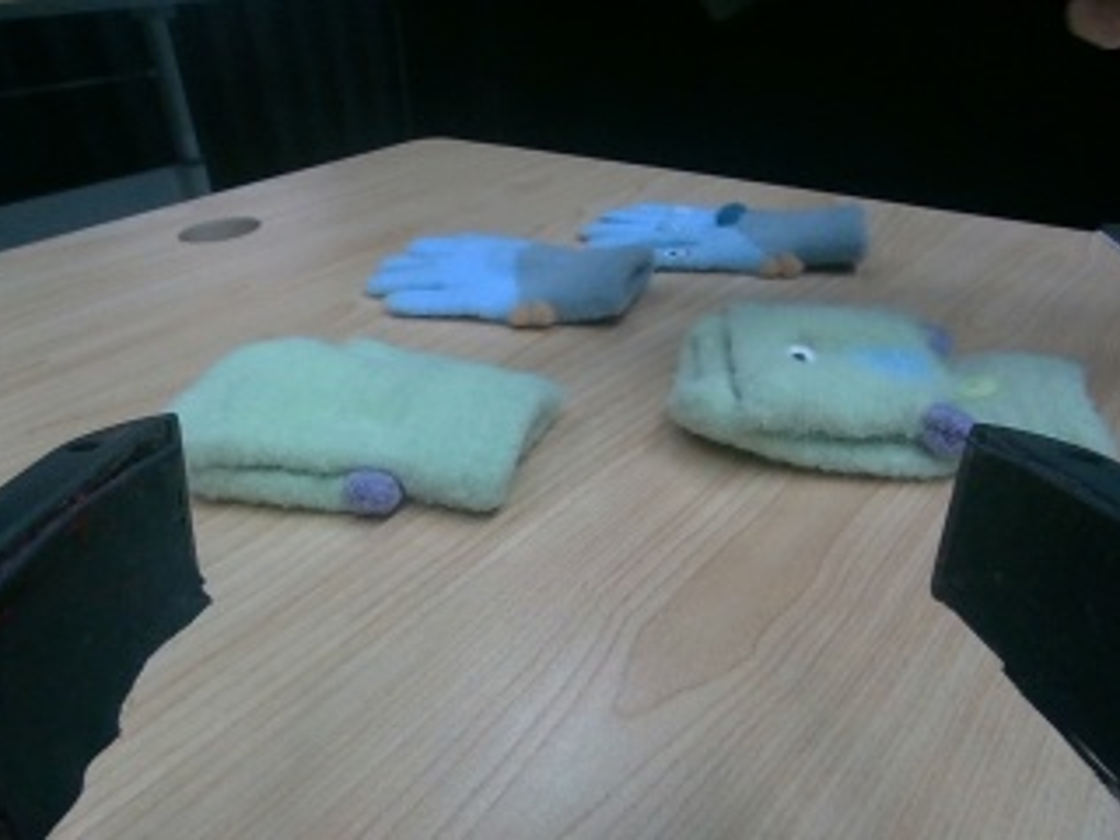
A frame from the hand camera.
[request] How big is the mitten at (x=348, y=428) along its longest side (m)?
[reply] Looks like 0.108 meters.
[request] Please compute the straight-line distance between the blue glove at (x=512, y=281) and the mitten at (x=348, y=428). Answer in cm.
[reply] About 14.1 centimeters, straight-line.
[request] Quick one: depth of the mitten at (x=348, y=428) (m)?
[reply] About 0.214 meters from the camera.
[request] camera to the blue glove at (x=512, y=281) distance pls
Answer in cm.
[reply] Somewhere near 33.1 centimeters.
